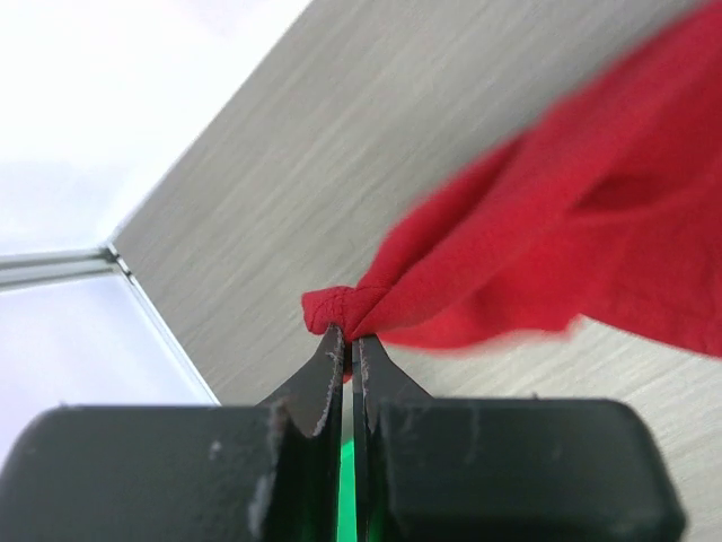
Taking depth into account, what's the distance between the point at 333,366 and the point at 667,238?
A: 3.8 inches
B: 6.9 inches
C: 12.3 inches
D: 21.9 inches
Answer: C
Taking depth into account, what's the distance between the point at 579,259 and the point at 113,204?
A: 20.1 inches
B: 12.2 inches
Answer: A
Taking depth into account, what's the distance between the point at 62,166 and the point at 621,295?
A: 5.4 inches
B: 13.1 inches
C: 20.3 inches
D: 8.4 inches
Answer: C
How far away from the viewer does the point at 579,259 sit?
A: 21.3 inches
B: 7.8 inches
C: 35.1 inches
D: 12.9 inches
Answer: D
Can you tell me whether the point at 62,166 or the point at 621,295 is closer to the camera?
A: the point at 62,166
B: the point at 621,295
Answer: B
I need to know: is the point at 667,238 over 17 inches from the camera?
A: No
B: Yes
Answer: A
